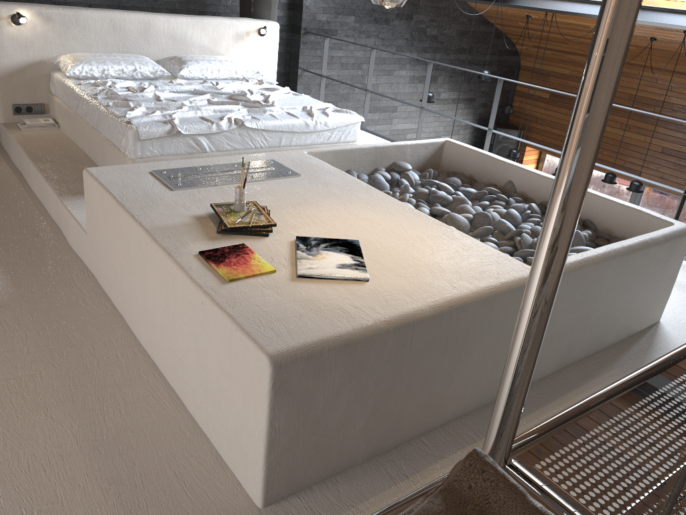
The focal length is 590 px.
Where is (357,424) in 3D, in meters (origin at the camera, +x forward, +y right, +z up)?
(2.01, 0.05, -0.57)

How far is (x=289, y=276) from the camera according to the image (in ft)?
6.97

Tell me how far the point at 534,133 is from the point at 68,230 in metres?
8.87

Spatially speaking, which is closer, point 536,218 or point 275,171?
point 275,171

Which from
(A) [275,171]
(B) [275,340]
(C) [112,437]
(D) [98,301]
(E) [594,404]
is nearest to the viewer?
(E) [594,404]

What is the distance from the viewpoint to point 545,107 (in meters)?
10.2

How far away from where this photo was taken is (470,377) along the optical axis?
2.34 m

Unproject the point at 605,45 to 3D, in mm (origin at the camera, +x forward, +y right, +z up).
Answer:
(366, 162, 130)

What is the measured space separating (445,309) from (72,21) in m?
4.36

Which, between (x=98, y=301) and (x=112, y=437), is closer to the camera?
(x=112, y=437)

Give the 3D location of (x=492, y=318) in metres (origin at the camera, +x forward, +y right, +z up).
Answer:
(2.27, 0.57, -0.24)

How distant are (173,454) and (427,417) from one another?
938 millimetres

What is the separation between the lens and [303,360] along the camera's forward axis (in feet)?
5.70

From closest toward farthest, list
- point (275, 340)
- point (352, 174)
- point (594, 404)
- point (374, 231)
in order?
point (594, 404) → point (275, 340) → point (374, 231) → point (352, 174)

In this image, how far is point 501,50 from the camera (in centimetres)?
1002

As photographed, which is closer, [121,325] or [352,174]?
[121,325]

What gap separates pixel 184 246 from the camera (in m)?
2.25

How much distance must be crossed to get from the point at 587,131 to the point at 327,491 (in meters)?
1.84

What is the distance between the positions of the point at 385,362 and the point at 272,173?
5.04ft

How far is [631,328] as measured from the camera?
3.15 m

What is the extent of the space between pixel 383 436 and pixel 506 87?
9.48m

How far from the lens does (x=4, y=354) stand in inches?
97.4

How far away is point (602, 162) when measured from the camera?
9.57 meters
